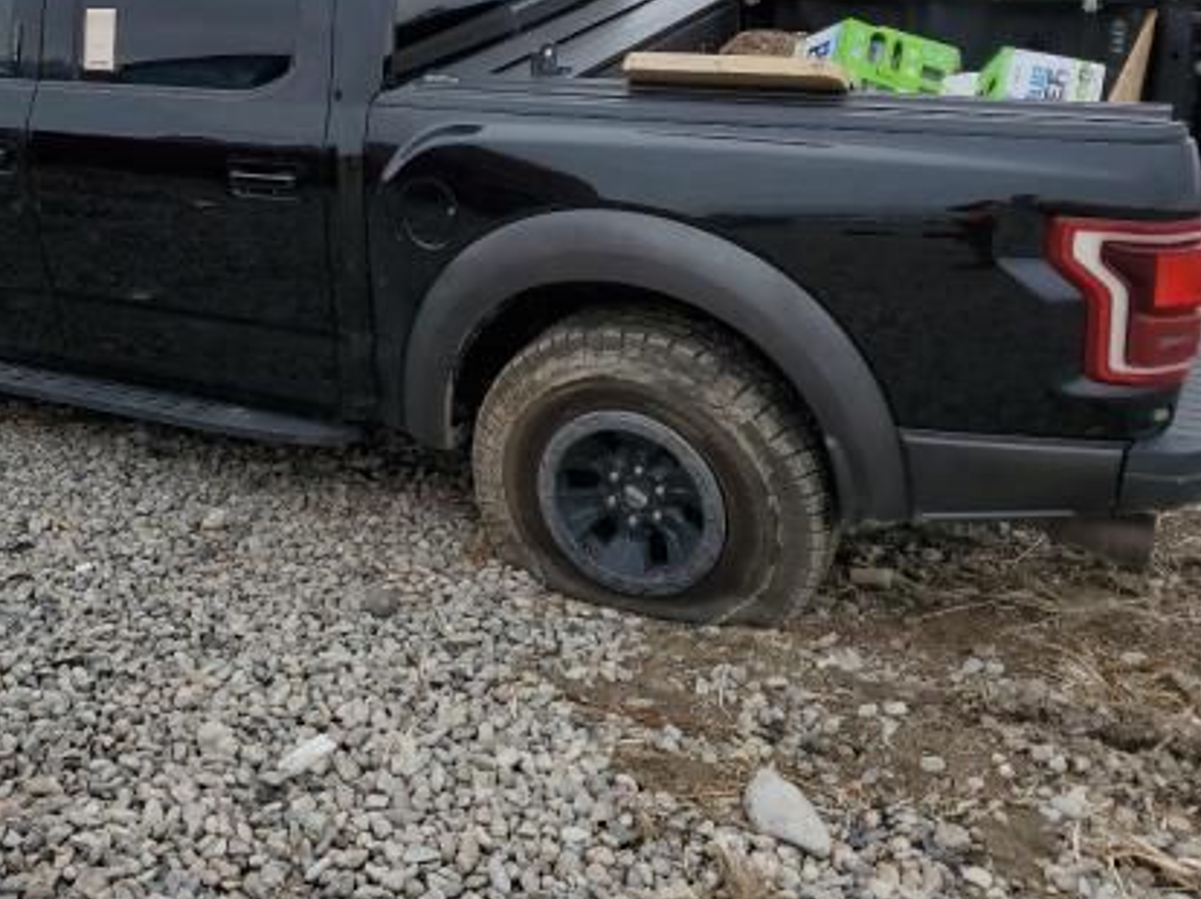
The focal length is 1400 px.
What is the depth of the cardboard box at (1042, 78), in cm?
392.8
